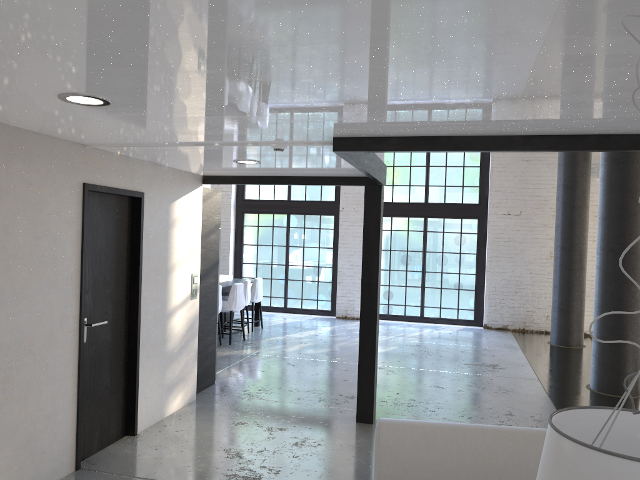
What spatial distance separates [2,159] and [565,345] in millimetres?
8876

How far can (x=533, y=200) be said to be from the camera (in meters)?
10.8

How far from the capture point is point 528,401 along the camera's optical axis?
6015 millimetres

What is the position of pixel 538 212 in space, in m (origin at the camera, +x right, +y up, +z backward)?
(4.25, 0.71, -10.79)

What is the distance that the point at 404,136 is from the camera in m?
3.14

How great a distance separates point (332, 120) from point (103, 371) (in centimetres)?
276

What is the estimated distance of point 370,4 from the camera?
1.39 m

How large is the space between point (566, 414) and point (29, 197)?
324 cm

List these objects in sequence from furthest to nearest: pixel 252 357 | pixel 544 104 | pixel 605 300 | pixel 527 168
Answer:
pixel 527 168, pixel 252 357, pixel 605 300, pixel 544 104

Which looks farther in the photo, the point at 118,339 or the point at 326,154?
the point at 118,339

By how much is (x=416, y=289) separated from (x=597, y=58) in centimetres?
1014

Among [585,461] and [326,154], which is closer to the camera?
[585,461]

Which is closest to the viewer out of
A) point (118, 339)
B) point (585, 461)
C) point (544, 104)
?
point (585, 461)

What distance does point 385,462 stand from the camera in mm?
2647

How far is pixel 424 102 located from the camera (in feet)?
7.72

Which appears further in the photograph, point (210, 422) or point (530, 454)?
point (210, 422)

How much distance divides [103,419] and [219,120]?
2.68 metres

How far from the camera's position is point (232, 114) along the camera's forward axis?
2.73m

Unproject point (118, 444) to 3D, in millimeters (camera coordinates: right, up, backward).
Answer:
(-1598, -1555, -4393)

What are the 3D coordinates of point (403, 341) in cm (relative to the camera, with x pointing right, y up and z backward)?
(141, -157, -934)

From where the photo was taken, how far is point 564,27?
58.9 inches

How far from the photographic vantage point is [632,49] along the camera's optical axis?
1.64 m

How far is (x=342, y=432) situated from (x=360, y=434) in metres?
0.15
